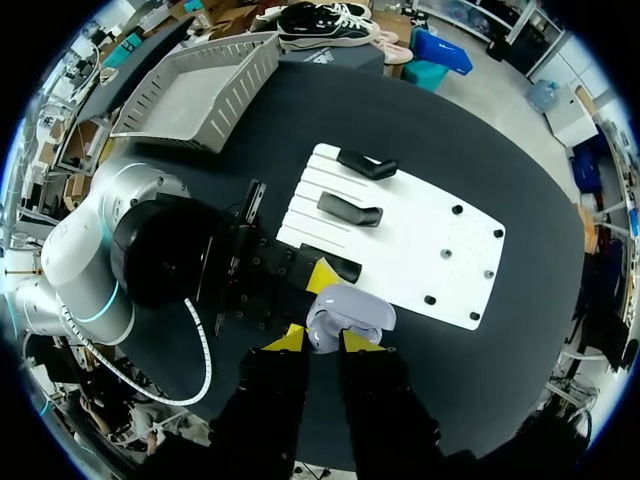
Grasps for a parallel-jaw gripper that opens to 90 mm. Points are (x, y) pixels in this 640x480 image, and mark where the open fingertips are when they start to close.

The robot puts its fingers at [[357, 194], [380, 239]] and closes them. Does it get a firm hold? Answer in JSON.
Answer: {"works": true}

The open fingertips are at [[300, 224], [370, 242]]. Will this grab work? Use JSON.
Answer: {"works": false, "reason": "slips"}

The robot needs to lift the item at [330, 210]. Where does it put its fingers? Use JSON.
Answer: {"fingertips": [[341, 231], [354, 197]]}

